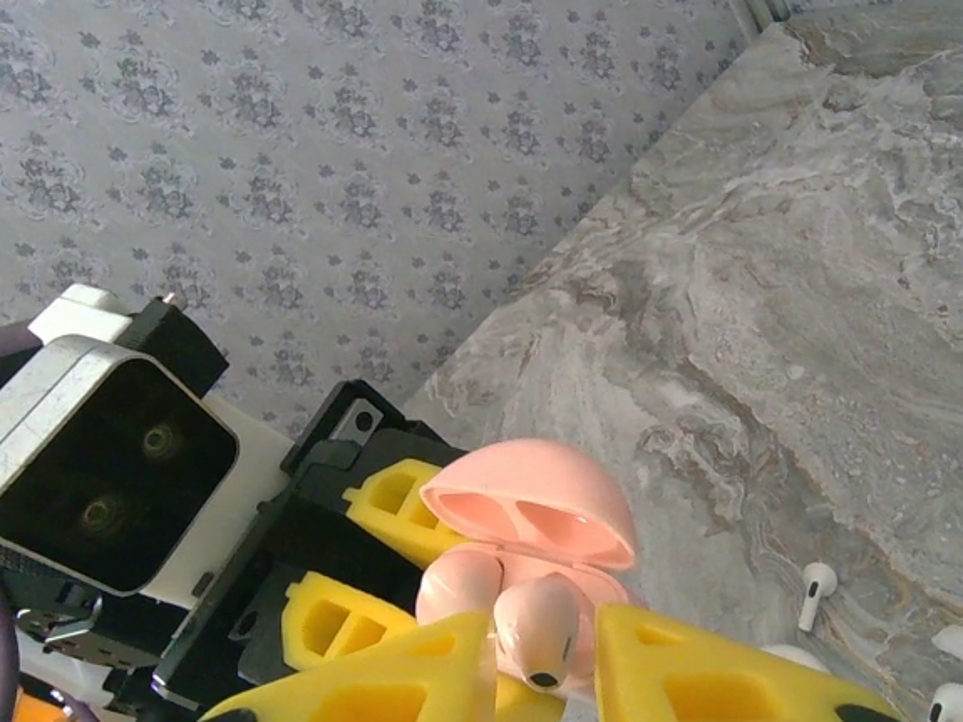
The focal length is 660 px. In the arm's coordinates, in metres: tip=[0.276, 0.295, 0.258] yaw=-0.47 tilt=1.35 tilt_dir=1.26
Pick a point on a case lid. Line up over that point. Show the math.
Case lid: pixel (545, 498)
Going straight down, the gripper lands at: (570, 655)
Gap right in the picture ≈ 0.003 m
Gap up in the picture ≈ 0.024 m
Picture right, in the arm's axes = (cos(yaw), sin(yaw)) = (cos(-0.47), sin(-0.47)) = (0.892, -0.453)
Picture up, in the arm's axes = (-sin(yaw), cos(yaw)) = (0.453, 0.892)
Move = gap right × picture right + gap up × picture up = 0.003 × (0.892, -0.453) + 0.024 × (0.453, 0.892) = (0.014, 0.020) m
New position = tip + move = (0.276, 0.295) + (0.014, 0.020) = (0.290, 0.315) m
Length of the move = √(0.014² + 0.020²) = 0.024 m
Lined up before moving (within 0.02 m)? 0.024 ≥ 0.02, so no
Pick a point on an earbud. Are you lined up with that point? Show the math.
Earbud: pixel (958, 707)
Going straight down, the gripper lands at: (570, 655)
Gap right in the picture ≈ 0.032 m
Gap up in the picture ≈ 0.060 m (measured in the arm's xy plane; from this camera angle, the point appears below the landing spot)
Picture right, in the arm's axes = (cos(yaw), sin(yaw)) = (cos(-0.47), sin(-0.47)) = (0.892, -0.453)
Picture up, in the arm's axes = (-sin(yaw), cos(yaw)) = (0.453, 0.892)
Move = gap right × picture right + gap up × picture up = 0.032 × (0.892, -0.453) + 0.060 × (0.453, 0.892) = (0.056, 0.039) m
New position = tip + move = (0.276, 0.295) + (0.056, 0.039) = (0.332, 0.334) m
Length of the move = √(0.056² + 0.039²) = 0.068 m
Lined up (within 0.02 m)? 0.068 ≥ 0.02, so no
